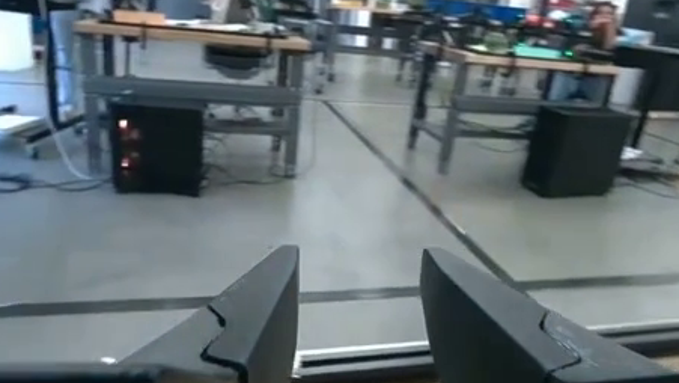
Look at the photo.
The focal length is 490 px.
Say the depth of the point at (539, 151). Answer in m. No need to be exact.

2.9 m

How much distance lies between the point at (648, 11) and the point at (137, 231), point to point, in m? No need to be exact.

3.3 m

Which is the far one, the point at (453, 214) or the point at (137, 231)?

The point at (453, 214)

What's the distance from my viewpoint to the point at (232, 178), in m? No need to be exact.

2.7 m

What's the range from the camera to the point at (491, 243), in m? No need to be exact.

2.3 m

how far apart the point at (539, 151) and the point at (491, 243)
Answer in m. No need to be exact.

0.9 m

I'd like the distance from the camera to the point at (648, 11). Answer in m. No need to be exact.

3.1 m

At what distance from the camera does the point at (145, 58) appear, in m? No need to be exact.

2.7 m

